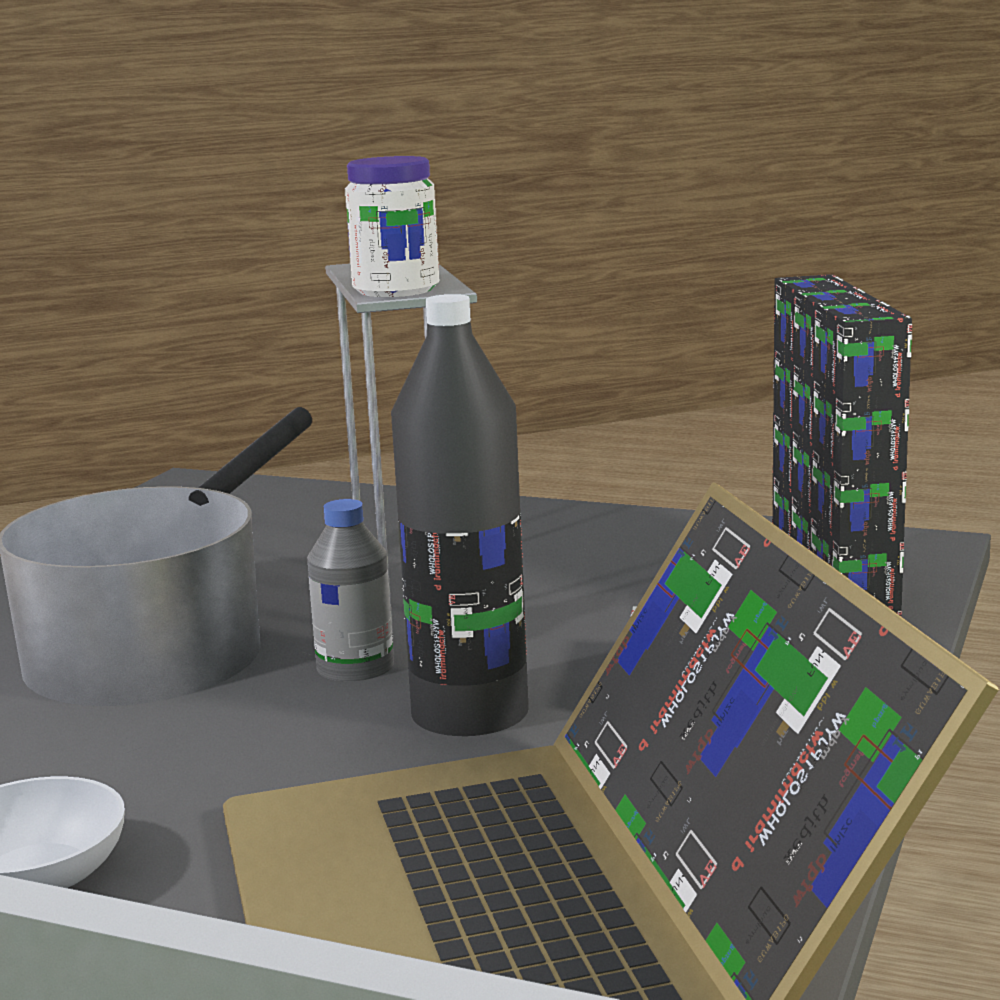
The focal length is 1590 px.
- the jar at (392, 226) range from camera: 1.2 meters.
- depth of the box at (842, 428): 1.2 meters.
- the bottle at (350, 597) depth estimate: 1.2 meters.
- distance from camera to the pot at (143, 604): 1.2 meters.
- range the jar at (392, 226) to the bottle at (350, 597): 0.3 meters.
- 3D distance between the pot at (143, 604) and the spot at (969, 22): 4.3 meters.
